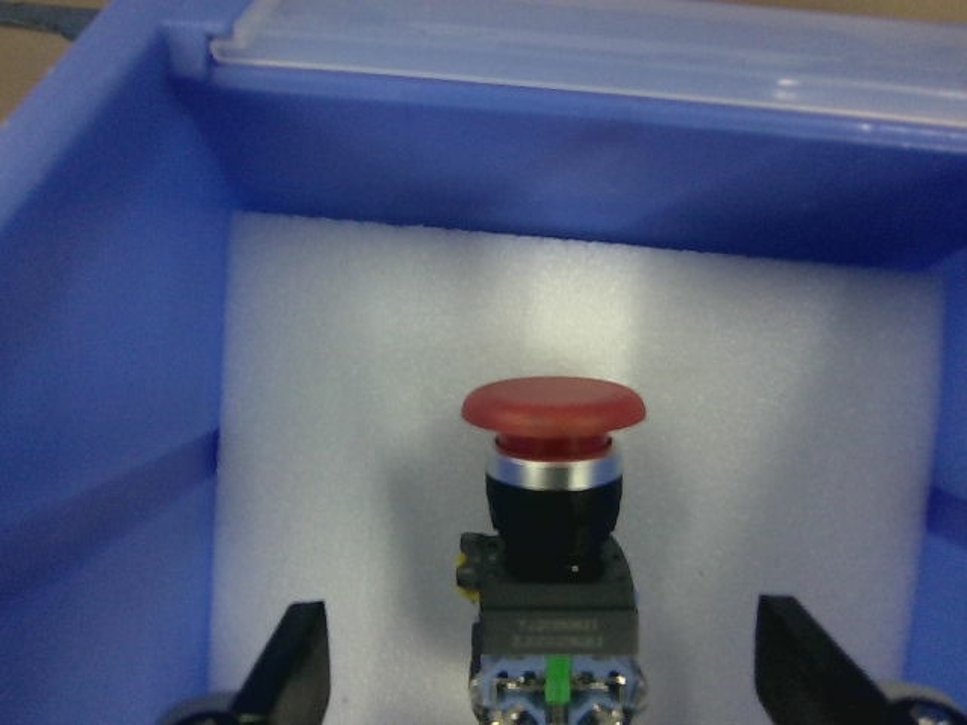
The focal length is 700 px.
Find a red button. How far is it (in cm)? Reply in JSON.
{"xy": [546, 419], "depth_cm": 14.2}
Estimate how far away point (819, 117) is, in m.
0.13
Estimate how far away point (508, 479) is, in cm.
14.5
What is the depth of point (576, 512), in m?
0.14
